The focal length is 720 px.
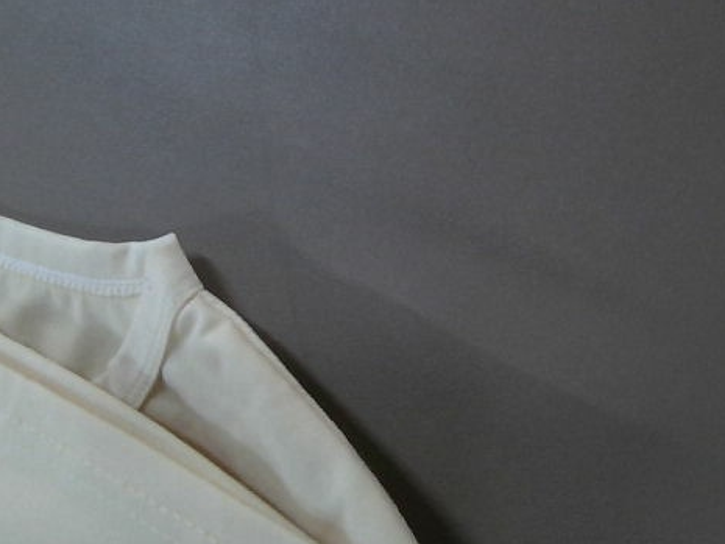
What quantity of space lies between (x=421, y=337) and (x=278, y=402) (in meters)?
0.043

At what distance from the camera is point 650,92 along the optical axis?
18.8cm

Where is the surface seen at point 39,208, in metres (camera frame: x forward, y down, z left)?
(0.236, -0.021, 0.105)

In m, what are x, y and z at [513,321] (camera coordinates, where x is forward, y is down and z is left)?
(0.194, 0.013, -0.041)

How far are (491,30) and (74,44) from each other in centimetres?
13.5

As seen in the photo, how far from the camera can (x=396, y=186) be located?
205 mm

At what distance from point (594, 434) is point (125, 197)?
15.6 cm

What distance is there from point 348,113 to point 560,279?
77 millimetres

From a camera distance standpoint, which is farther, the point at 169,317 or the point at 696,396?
the point at 169,317

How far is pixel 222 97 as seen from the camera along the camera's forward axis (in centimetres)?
22.2

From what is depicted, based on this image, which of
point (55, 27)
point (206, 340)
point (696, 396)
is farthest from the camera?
point (55, 27)

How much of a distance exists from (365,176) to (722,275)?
98 millimetres

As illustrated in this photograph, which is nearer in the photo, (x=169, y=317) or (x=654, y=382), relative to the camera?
(x=654, y=382)

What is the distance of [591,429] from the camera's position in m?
0.187

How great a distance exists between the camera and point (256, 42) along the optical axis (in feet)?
0.721

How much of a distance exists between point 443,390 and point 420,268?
0.034m

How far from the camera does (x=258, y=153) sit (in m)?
0.217

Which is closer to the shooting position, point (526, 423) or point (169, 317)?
point (526, 423)

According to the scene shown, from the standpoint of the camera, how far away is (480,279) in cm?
19.7

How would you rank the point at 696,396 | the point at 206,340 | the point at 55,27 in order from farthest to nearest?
1. the point at 55,27
2. the point at 206,340
3. the point at 696,396

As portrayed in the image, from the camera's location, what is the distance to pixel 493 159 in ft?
0.650

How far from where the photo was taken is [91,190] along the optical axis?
0.231 metres

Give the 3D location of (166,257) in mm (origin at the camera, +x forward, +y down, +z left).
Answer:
(218, -4, 59)
